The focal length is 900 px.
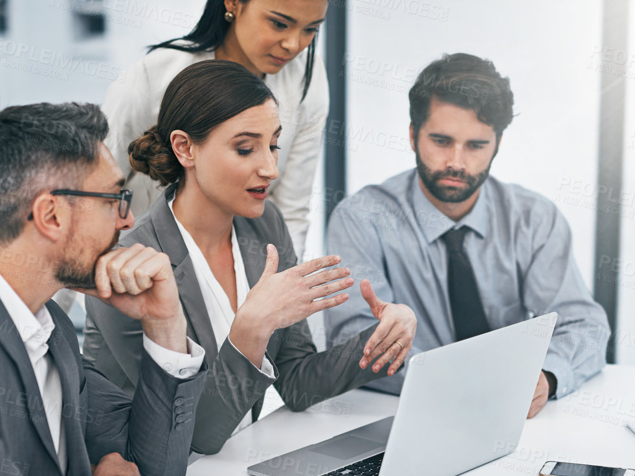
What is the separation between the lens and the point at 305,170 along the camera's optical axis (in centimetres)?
302

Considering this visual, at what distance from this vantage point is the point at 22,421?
1383mm

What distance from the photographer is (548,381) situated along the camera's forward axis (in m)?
2.13

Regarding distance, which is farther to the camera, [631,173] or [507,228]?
[631,173]

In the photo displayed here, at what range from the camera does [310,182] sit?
10.0 ft

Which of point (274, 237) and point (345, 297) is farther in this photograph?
point (274, 237)

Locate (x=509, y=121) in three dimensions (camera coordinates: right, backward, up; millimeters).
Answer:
(683, -3232, 412)

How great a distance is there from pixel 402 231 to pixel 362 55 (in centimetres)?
157

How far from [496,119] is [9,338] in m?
1.97

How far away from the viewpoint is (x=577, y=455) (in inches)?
69.8

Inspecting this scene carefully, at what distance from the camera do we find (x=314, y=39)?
112 inches

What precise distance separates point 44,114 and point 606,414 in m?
1.36

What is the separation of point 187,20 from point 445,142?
2.11 m

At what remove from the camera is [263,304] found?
5.86 ft

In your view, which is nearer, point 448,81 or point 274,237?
point 274,237

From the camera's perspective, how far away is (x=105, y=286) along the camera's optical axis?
5.10 feet

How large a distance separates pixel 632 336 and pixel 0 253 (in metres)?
3.02

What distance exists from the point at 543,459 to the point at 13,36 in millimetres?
3996

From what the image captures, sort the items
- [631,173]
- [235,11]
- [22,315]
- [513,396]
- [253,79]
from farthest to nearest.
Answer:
[631,173]
[235,11]
[253,79]
[513,396]
[22,315]

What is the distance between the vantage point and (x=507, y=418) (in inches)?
67.8

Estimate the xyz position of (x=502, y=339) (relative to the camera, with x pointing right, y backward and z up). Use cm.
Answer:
(32, -158, -18)

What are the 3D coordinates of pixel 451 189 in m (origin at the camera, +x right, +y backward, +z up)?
(0.42, -2.84, 0.15)

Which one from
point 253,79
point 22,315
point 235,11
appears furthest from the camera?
point 235,11
